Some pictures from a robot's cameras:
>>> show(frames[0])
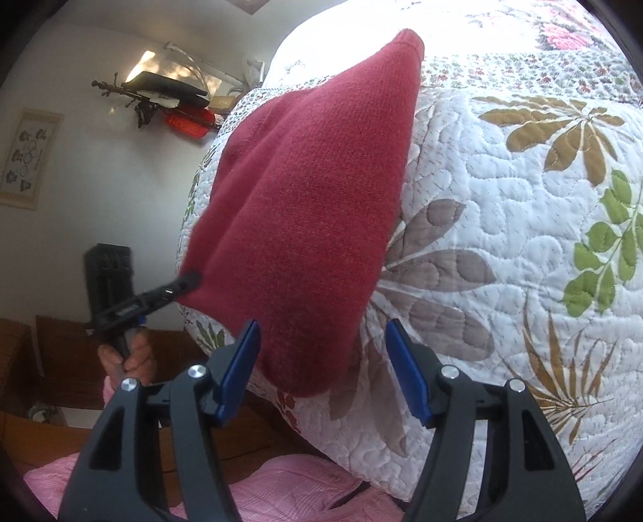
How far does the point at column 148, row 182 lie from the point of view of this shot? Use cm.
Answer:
176.9 centimeters or so.
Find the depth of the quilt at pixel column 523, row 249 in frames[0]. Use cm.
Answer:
10.4 centimeters, roughly.
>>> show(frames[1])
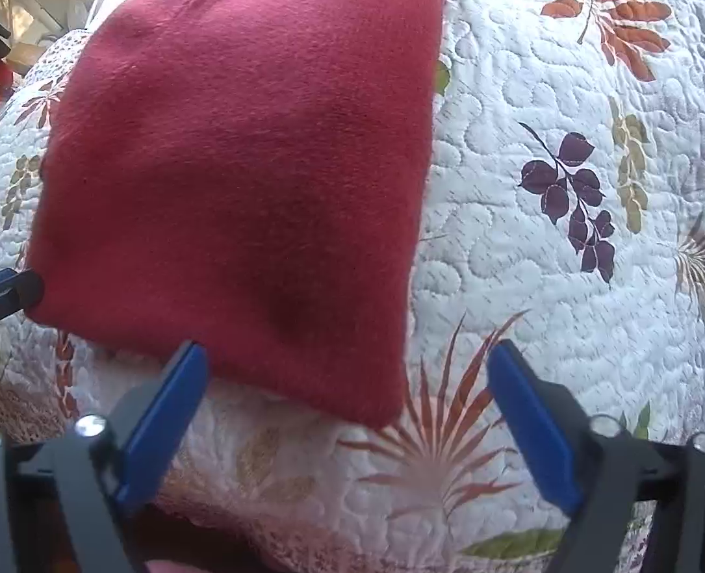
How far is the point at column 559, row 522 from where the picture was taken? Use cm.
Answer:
15.2 centimeters from the camera.
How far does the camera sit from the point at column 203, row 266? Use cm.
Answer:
I'd say 16.1 centimeters.
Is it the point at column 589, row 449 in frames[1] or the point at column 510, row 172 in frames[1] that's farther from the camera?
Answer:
I'd go with the point at column 510, row 172 in frames[1].
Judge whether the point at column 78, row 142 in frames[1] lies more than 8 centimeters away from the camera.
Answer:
yep
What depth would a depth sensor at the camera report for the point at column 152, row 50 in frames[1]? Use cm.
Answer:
It's roughly 16.7 centimeters from the lens.
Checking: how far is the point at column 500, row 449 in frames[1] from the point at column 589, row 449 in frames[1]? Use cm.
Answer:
My estimate is 9.3 centimeters.
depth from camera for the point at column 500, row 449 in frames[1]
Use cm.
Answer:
15.7 centimeters, roughly.
